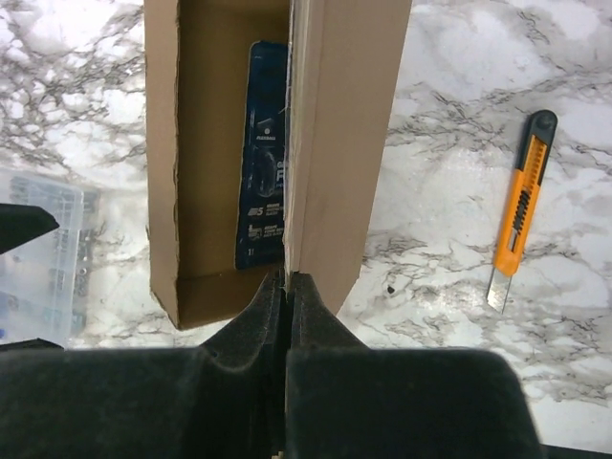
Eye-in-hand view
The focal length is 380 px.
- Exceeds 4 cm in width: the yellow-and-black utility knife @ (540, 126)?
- Nope.
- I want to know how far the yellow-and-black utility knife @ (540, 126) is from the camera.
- About 0.343 m.
